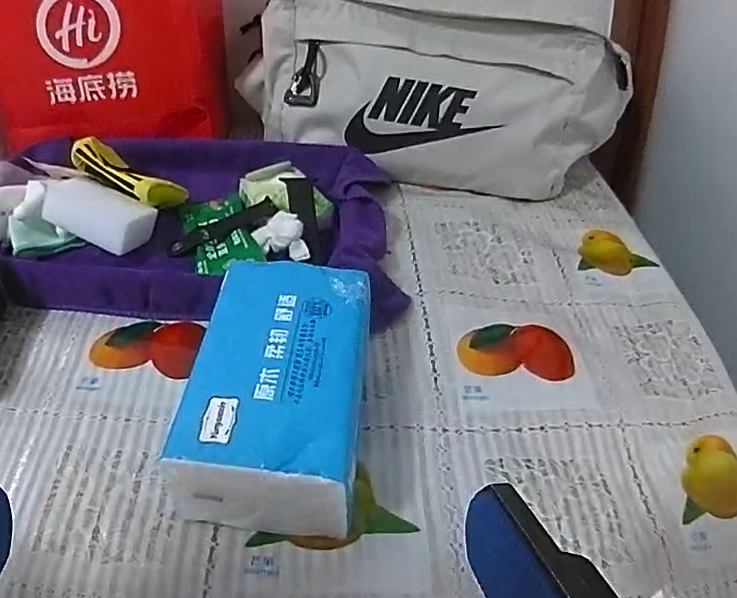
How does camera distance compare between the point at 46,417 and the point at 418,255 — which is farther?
the point at 418,255

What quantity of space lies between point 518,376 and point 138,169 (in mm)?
401

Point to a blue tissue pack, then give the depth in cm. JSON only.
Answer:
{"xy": [278, 385], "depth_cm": 29.8}

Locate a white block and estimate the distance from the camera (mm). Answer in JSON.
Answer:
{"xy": [99, 216], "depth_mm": 437}

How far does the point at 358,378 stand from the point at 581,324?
21.0 cm

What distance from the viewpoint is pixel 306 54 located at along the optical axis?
54.8 centimetres

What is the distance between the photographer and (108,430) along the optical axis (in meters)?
0.340

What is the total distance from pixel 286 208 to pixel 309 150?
8.5 cm

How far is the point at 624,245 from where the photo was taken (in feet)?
1.740

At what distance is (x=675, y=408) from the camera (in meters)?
0.381

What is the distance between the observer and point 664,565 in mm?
290

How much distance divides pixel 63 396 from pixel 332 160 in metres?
0.313

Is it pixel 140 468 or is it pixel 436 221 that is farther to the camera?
pixel 436 221

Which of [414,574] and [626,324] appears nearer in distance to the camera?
[414,574]

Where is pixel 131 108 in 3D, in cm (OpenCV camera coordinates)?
(-22.2, -18.7, 54.3)

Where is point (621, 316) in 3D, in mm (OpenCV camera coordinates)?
(199, 12, 455)

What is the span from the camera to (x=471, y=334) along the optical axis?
1.387 ft

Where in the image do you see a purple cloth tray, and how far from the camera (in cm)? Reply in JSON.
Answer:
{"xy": [127, 294], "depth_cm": 40.4}

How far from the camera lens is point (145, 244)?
18.65 inches

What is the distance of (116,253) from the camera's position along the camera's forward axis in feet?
1.505
